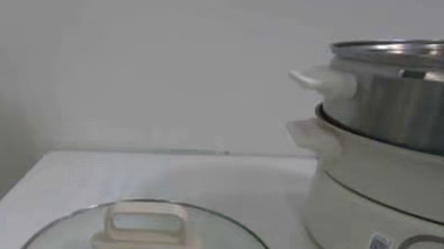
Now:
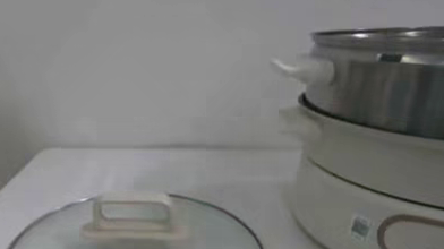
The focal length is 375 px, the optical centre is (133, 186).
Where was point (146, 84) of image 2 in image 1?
[155, 89]
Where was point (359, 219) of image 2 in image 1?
[378, 237]
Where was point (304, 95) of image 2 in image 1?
[321, 107]
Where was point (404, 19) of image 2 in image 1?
[419, 30]
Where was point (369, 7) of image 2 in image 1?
[384, 17]
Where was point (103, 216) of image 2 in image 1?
[115, 226]
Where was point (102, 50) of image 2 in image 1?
[112, 53]
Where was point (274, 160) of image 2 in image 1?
[283, 169]
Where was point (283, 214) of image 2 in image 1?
[295, 226]
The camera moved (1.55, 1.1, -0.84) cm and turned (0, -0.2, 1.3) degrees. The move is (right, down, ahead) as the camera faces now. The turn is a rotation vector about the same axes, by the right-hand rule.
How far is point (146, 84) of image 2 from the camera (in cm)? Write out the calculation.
Match in image 1: (155, 89)
Lens distortion: small
With the camera's turn undone = (155, 89) rotated by (0, 0.2, -1.3) degrees = (154, 88)
Shift in x = 154 - 146 = 8 px, too small to triangulate
Estimated depth ≈ 71.3 cm
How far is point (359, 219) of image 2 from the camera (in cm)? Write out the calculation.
Match in image 1: (378, 237)
Lens distortion: small
With the camera's turn undone = (378, 237) rotated by (0, 0.2, -1.3) degrees = (381, 232)
Shift in x = 381 - 359 = 22 px
Pixels from centre = 381 - 133 = 248 px
Depth = (focal length · move right - pixels from centre · move ahead) / shift = (375 · 1.55 - 248 · (-0.84)) / 22 = (581.25 - (-208.32)) / 22 = 789.57 / 22 = 35.9 cm
